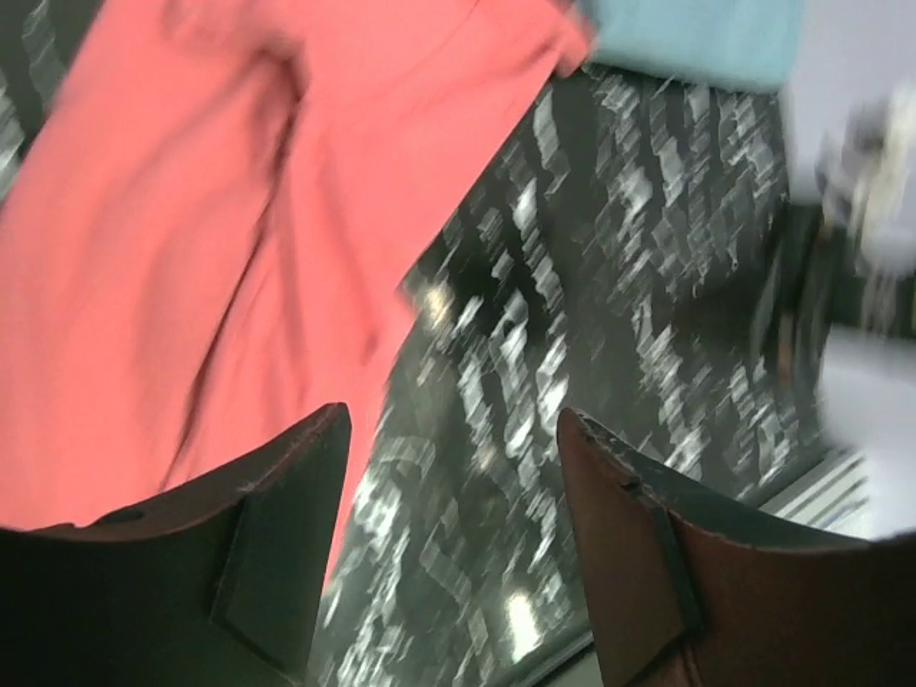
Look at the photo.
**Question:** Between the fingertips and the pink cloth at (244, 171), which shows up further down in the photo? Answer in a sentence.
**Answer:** In the photo, the fingertips appear further down.

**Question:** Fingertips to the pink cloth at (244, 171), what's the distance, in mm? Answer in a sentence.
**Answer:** The pink cloth is 248 millimetres away.

